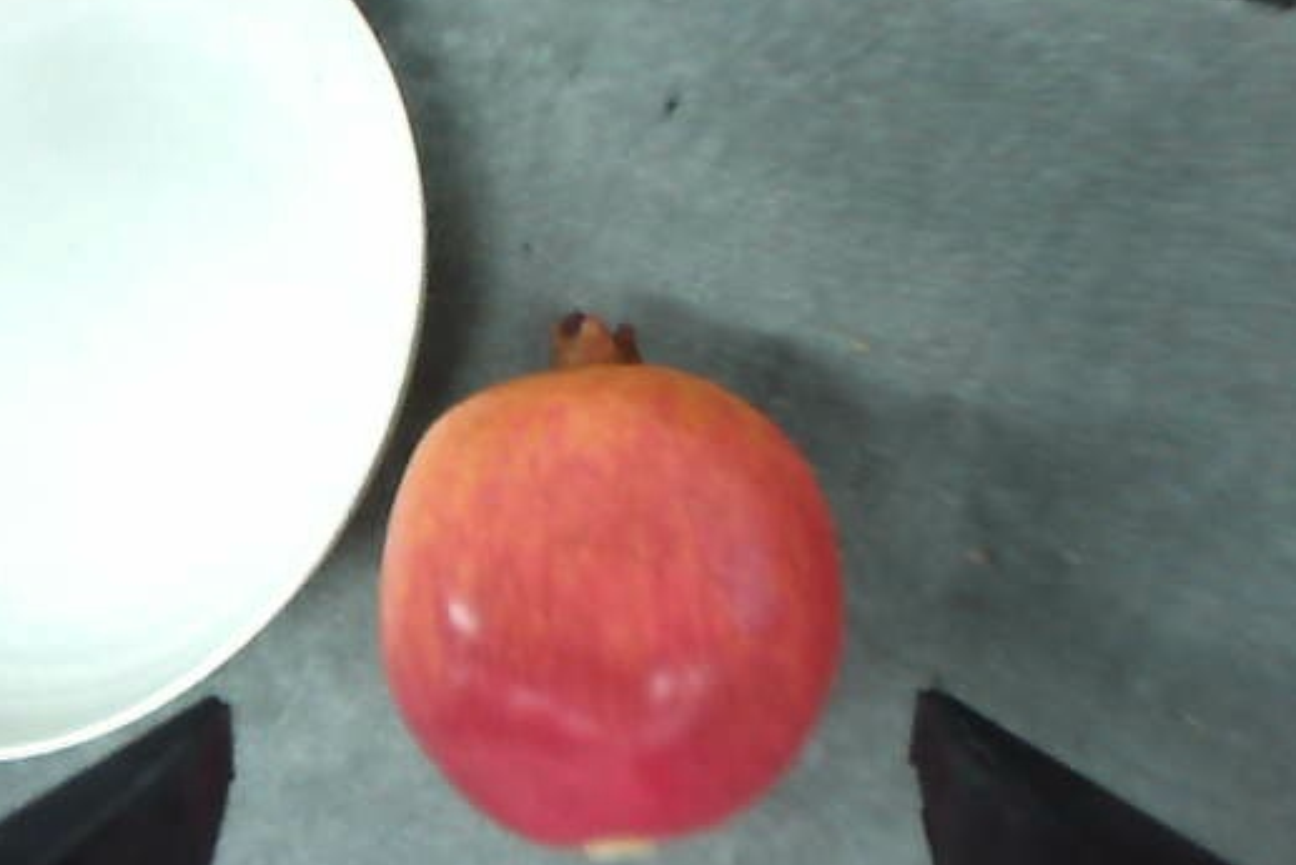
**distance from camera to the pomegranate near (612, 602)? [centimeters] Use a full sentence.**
The pomegranate near (612, 602) is at a depth of 15.4 cm.

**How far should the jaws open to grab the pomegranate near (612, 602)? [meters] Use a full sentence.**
The true width of the pomegranate near (612, 602) is 0.072 m.

